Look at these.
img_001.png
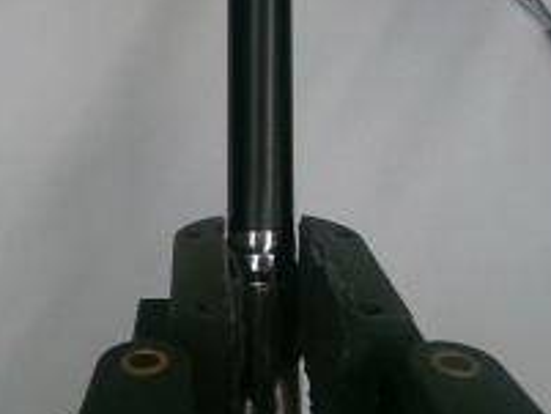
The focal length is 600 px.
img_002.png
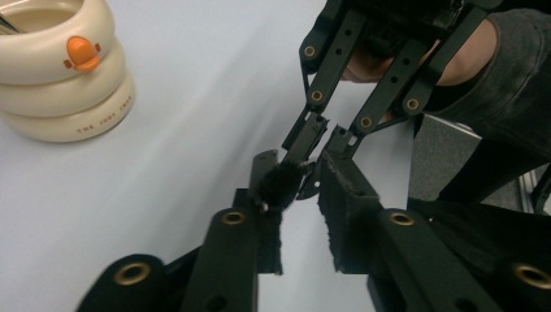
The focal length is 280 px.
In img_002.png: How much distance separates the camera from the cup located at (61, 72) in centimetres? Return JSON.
{"result_cm": 18.3}
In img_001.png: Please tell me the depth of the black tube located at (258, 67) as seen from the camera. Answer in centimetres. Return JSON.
{"result_cm": 8.8}
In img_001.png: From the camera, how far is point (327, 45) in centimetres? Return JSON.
{"result_cm": 25.4}
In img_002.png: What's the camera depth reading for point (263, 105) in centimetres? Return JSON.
{"result_cm": 30.4}
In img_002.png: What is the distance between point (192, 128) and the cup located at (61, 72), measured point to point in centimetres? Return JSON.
{"result_cm": 11.2}
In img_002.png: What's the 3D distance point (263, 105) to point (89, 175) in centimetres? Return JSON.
{"result_cm": 17.2}
